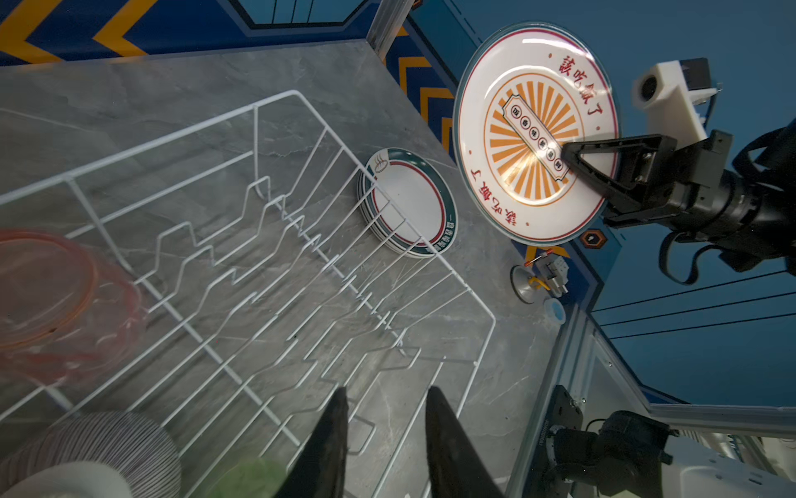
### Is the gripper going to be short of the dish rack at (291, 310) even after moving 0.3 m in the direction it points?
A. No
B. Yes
A.

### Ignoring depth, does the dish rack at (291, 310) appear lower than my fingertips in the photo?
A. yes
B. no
B.

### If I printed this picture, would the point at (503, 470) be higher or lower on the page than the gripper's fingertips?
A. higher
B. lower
B.

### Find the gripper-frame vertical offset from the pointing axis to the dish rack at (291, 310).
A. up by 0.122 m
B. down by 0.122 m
B.

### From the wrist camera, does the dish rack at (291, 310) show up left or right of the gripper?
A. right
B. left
B.

